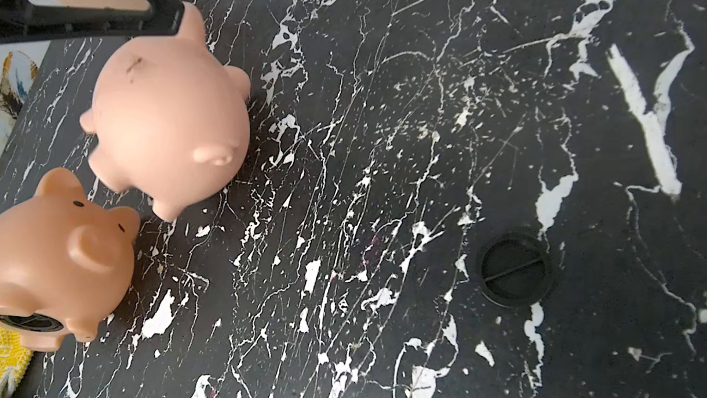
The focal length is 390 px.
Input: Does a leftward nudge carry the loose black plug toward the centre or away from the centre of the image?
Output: toward the centre
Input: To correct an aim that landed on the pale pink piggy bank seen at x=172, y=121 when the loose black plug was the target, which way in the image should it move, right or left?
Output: right
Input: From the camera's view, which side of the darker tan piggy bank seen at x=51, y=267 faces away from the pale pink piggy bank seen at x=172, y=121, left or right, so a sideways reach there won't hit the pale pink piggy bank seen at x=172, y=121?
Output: left
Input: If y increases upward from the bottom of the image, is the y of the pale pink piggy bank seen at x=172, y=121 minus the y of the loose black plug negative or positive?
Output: positive
